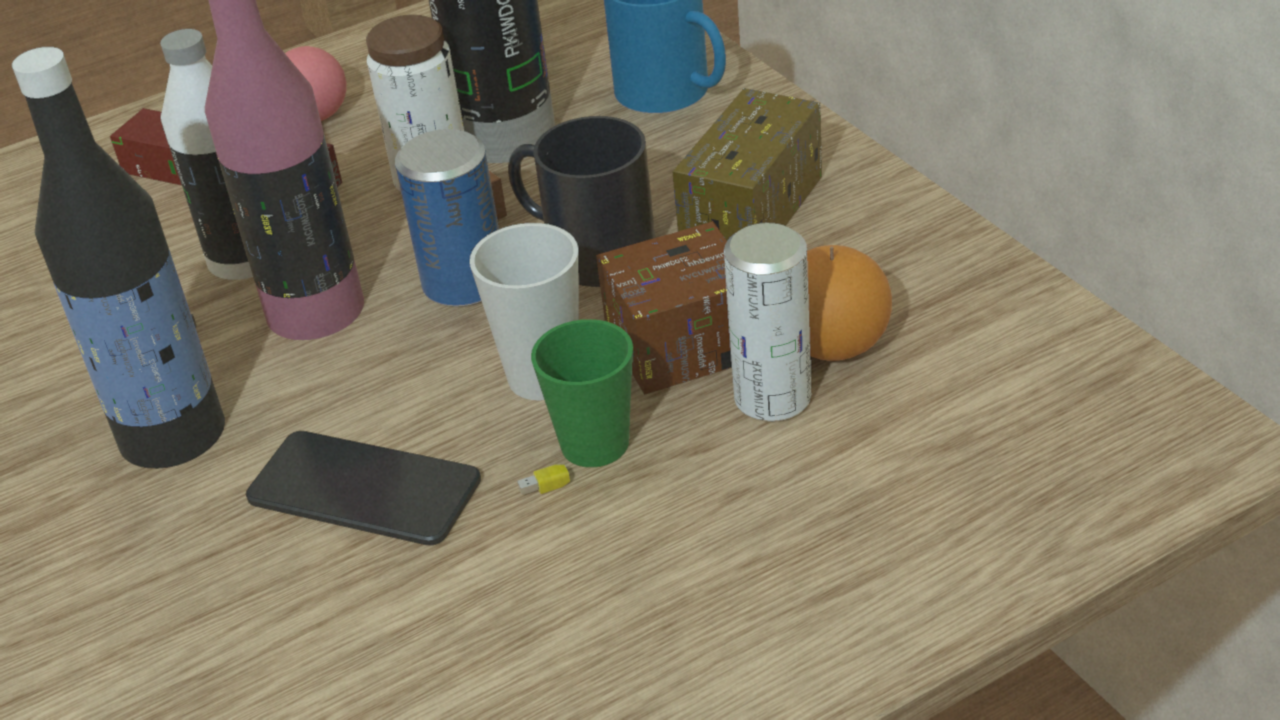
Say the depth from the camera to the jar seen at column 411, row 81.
roughly 131.9 centimeters
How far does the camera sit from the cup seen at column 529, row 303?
roughly 112.2 centimeters
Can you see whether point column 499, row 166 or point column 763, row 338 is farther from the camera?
point column 499, row 166
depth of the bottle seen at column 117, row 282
roughly 106.9 centimeters
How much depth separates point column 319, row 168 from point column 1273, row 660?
roughly 31.7 centimeters
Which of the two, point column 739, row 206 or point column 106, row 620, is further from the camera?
point column 739, row 206
